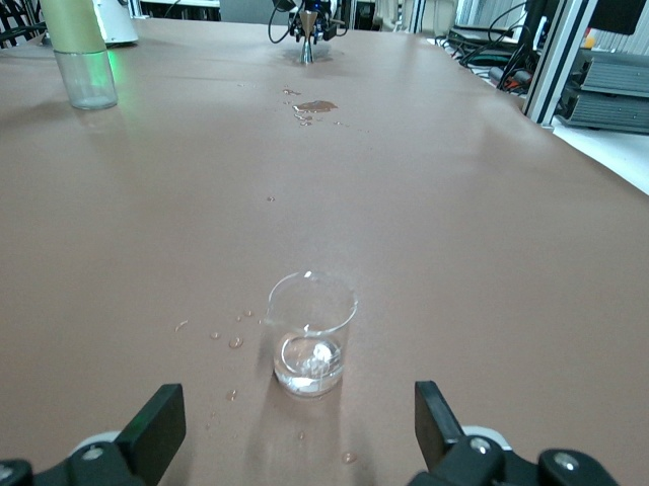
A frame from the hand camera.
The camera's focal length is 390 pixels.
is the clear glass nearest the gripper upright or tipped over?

upright

Looking at this photo, what's the depth of point [373, 239]?

around 15.0 inches

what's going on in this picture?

a small clear glass with a bit of liquid stands on a brown table between two black gripper fingers, with drops and a small puddle on the surface and some equipment at the far end.

Looking at this photo, is the point at pixel [81, 51] or point [497, 67] farther from where the picture was taken?

point [497, 67]

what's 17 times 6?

17 times 6 is 102.

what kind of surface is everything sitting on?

it's a big, smooth, brownish tabletop.

the depth at point [206, 264]?

around 13.2 inches

